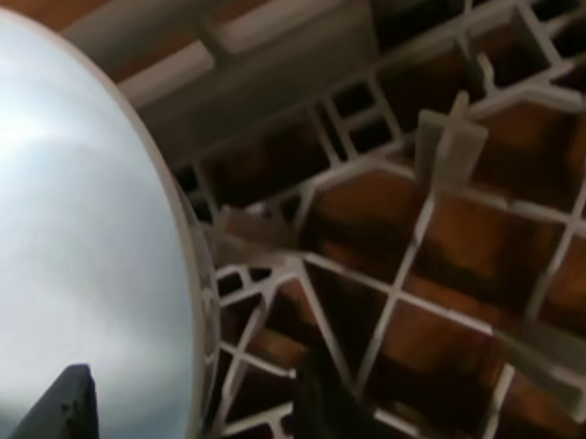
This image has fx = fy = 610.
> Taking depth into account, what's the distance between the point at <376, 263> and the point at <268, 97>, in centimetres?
7
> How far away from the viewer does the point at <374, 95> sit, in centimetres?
20
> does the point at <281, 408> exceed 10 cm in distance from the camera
Yes
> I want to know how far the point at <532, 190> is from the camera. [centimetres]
21
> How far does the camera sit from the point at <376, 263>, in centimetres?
21
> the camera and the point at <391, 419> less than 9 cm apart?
No
